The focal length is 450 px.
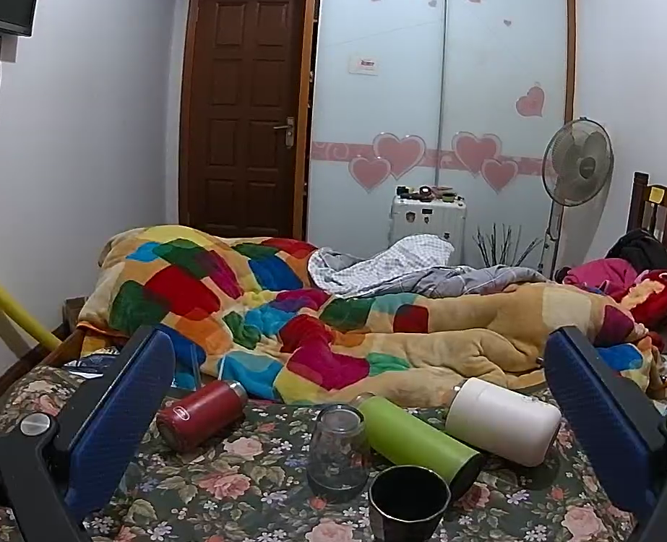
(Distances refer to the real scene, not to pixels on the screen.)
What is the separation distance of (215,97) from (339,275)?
2057 millimetres

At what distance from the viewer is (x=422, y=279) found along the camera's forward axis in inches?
43.68

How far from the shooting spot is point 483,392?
51.1 centimetres

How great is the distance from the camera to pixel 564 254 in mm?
2327

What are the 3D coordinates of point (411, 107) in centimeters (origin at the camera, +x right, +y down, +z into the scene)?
(41.3, -86.3, 222.1)

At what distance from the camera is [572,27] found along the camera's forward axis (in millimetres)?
2013

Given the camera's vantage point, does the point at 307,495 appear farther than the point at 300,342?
No

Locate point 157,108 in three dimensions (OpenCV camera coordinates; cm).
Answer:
(-117.0, -102.3, 260.3)

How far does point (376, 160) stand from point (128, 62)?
1.504 m

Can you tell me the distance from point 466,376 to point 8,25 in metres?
1.658

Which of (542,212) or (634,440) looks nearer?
(634,440)

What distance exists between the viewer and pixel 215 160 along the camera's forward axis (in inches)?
114.14

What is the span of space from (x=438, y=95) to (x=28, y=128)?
198.4 centimetres

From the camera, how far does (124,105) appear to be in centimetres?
214.5

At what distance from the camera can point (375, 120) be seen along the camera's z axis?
225.3 cm

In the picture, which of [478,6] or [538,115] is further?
[538,115]

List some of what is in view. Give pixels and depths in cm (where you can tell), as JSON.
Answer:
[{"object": "white flask", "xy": [504, 418], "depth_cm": 47.8}, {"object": "dark cup", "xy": [408, 509], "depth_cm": 39.8}, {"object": "clear glass", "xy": [334, 453]}, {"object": "patchwork quilt", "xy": [287, 310]}, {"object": "red flask", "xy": [200, 414], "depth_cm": 51.3}, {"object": "green bottle", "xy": [419, 438], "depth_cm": 47.4}]

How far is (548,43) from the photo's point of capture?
206.2cm
